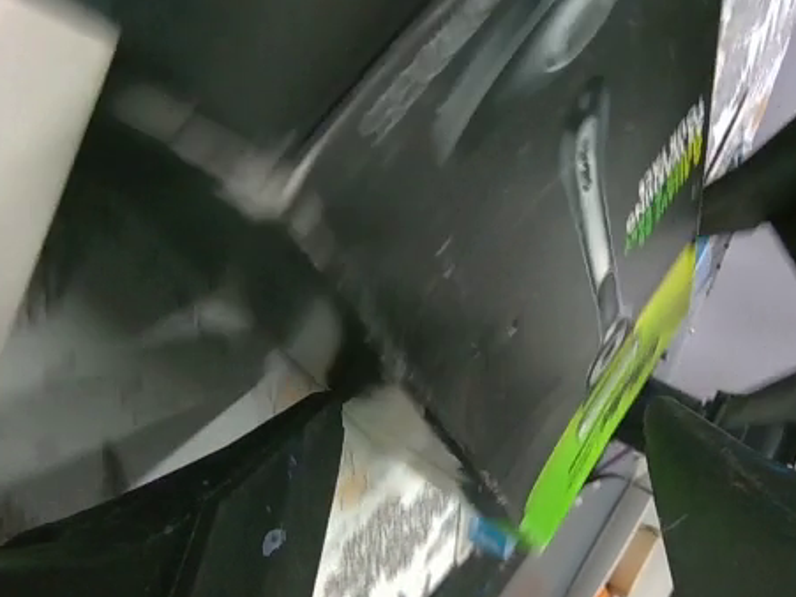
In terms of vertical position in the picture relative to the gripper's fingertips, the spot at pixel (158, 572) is further down.
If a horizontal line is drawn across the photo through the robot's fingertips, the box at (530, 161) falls above it.
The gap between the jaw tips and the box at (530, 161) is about 0.06 m.
